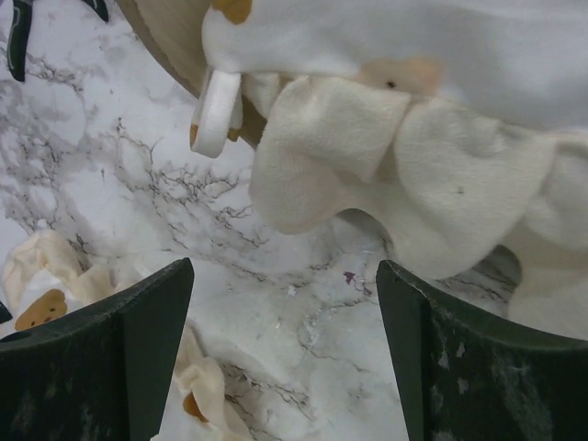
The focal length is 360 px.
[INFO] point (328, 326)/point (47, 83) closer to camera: point (328, 326)
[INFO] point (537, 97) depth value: 0.10 m
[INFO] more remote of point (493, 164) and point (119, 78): point (119, 78)
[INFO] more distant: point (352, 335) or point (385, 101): point (352, 335)
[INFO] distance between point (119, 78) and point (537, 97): 0.37 m
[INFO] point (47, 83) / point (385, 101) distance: 0.41 m
